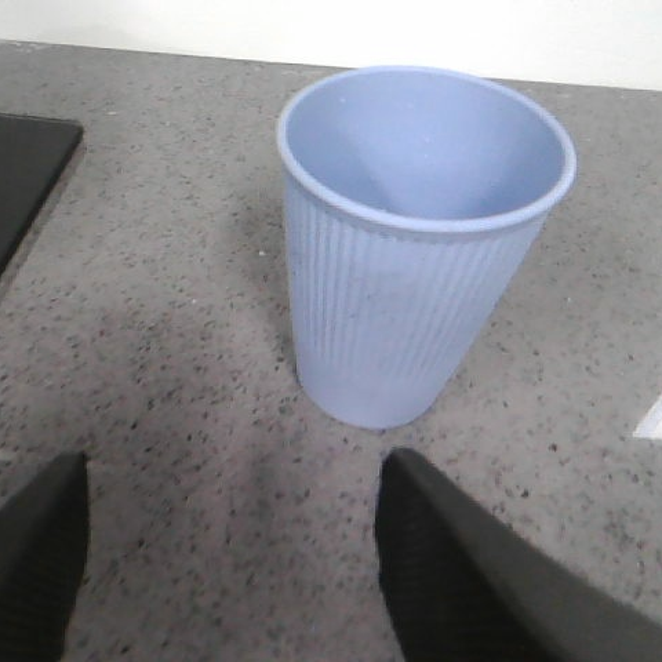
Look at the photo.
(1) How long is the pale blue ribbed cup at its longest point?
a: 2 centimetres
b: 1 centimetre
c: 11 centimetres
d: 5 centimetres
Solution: c
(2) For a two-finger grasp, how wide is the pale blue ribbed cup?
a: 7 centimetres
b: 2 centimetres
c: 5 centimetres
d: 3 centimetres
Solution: a
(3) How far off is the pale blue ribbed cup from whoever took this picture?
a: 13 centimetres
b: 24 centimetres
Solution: b
